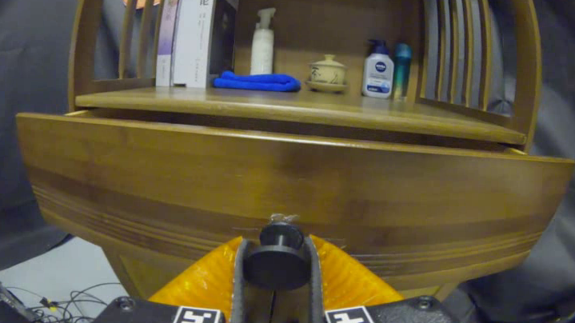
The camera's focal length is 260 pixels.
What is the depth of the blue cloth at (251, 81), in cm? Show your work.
Physical span ≈ 14.1 cm
Endpoints: (214, 79), (300, 84)
Span in pixels = √((300 - 214)² + (84 - 79)²) = 86 px
Depth = focal length · physical span / span in pixels = 260 · 14.1 / 86 = 42.6 cm
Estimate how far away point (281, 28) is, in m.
0.506
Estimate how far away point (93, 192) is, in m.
0.163
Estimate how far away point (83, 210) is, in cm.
17.0
